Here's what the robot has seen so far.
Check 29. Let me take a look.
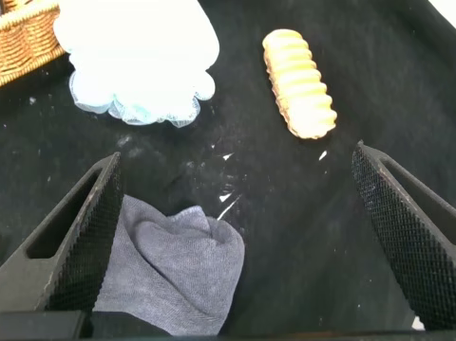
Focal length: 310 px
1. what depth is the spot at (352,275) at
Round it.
34 centimetres.
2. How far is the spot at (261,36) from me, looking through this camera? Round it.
42 centimetres.
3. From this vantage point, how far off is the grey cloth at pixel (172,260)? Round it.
22 centimetres.
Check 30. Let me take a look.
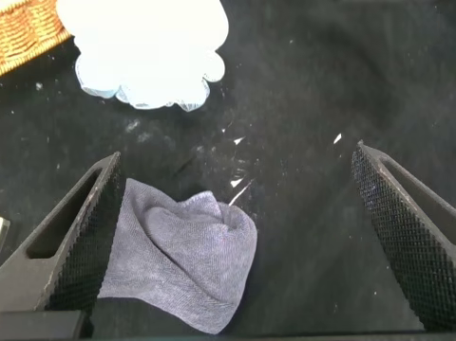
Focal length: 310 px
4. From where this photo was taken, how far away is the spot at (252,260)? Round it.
28 centimetres.
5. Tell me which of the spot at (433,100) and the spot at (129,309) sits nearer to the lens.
The spot at (129,309).
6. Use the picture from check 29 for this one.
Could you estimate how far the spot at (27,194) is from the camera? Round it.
24 centimetres.
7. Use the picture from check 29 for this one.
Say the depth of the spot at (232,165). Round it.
33 centimetres.
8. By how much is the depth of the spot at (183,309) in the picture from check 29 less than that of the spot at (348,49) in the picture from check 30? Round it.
20 centimetres.
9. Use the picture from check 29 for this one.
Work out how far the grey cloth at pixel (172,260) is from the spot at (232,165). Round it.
14 centimetres.
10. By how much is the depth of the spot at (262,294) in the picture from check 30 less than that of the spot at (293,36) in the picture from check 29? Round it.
11 centimetres.
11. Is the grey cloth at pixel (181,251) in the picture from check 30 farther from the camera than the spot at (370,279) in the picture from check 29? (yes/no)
No.
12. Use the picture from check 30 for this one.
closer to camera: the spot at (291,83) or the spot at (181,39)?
The spot at (181,39).
